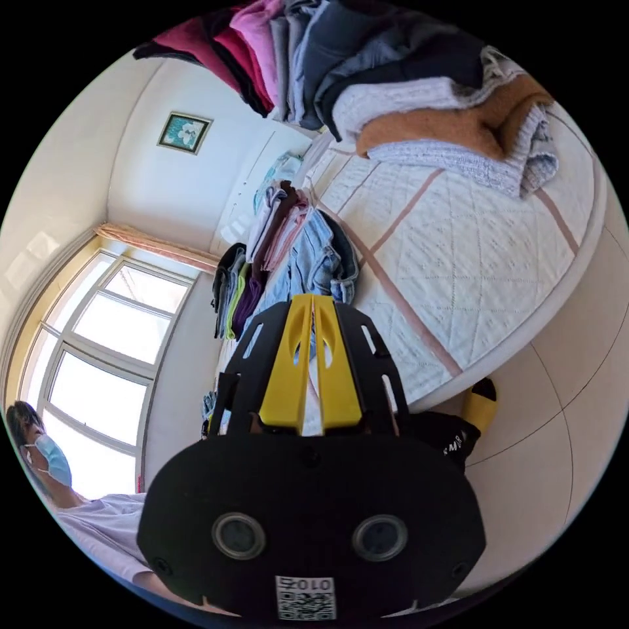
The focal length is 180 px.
| camera range gap the white quilted bed at x=459, y=263 over pixel x=234, y=446 (inches) | 3.6 |
| measured depth of pixel x=234, y=218 (inches) | 79.7 |
| range to pixel x=241, y=232 (inches) | 84.9 |
| depth reading for pixel x=428, y=192 (inches) | 6.8 |
| pixel x=255, y=227 or pixel x=289, y=282 farther away | pixel x=255, y=227 |
| direct distance the white quilted bed at x=459, y=263–pixel x=255, y=227 (inches) | 24.9 |
| pixel x=227, y=202 depth (inches) | 73.4 |
